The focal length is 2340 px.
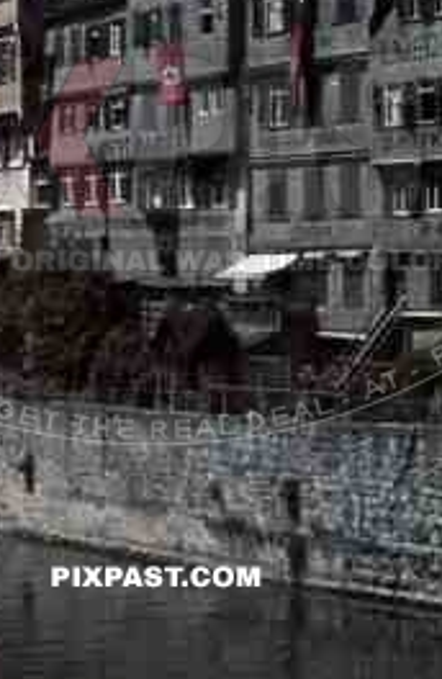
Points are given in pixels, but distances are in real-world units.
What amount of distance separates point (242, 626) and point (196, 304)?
21625 millimetres

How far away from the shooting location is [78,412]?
201ft

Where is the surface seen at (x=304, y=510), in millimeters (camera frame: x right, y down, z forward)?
(1886, 3859, 53625)

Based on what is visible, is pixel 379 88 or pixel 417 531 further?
pixel 379 88

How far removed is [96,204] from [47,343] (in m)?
11.7

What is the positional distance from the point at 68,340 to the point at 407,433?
18.9 metres

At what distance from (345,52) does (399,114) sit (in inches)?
120

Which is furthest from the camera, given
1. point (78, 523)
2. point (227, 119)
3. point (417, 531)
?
point (227, 119)

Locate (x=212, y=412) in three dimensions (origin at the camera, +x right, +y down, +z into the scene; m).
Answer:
(-0.22, 1.80, 58.17)

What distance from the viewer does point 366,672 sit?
4514 centimetres

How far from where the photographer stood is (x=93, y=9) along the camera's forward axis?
259 ft

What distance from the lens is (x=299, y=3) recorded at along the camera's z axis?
228 feet

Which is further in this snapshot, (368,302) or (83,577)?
(368,302)

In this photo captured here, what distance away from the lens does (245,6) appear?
72.0 m

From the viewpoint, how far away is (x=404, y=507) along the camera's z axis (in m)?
50.9

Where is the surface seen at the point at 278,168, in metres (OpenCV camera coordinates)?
(1.76, -5.18, 71.05)

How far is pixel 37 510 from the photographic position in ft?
204

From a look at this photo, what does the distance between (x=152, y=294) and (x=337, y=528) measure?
21828mm

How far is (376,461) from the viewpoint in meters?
51.8

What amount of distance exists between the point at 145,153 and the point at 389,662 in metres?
32.5

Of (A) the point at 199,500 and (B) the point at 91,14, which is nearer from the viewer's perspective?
(A) the point at 199,500

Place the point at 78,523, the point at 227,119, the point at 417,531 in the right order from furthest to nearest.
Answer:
1. the point at 227,119
2. the point at 78,523
3. the point at 417,531

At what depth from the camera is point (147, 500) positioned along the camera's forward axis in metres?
58.4
